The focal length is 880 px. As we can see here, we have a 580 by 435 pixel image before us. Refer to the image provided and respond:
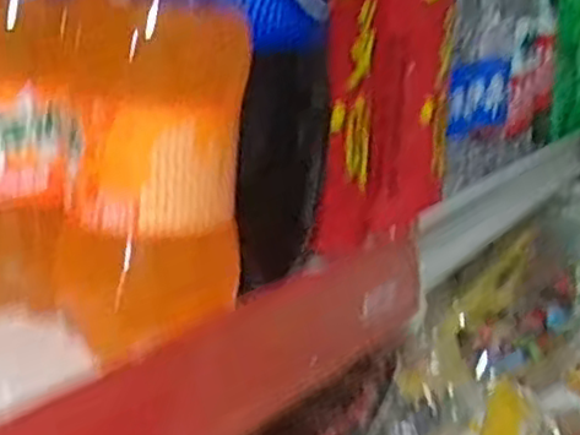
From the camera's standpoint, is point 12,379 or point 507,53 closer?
point 12,379

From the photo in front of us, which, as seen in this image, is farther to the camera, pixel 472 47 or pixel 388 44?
pixel 472 47

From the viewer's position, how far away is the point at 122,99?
270 millimetres

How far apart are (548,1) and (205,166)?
51.4 cm

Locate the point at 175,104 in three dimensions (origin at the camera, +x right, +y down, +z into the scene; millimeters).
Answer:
(-35, -35, 272)

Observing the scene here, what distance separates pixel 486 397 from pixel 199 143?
0.53 m

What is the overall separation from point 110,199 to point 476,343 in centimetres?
51.3

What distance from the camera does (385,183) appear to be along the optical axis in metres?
0.46

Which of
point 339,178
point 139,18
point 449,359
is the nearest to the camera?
point 139,18

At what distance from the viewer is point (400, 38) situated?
448 millimetres

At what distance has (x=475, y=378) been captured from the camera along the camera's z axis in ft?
2.35

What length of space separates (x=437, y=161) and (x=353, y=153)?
7.2 centimetres

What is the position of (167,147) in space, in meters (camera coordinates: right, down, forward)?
(-0.038, -0.022, 0.271)

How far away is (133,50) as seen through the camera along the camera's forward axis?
27.4 cm

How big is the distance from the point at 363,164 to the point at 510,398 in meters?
0.40

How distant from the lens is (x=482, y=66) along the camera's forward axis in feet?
1.79

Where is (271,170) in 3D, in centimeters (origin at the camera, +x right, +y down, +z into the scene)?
(-0.7, -1.9, 35.7)

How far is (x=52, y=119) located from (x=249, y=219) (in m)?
0.09

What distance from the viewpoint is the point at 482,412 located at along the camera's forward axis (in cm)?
73.2

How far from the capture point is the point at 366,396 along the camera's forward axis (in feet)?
1.93

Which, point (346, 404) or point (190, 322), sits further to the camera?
point (346, 404)

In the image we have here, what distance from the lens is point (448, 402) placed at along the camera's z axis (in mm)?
680

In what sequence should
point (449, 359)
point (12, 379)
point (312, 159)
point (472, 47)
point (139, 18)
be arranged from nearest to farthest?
1. point (139, 18)
2. point (12, 379)
3. point (312, 159)
4. point (472, 47)
5. point (449, 359)
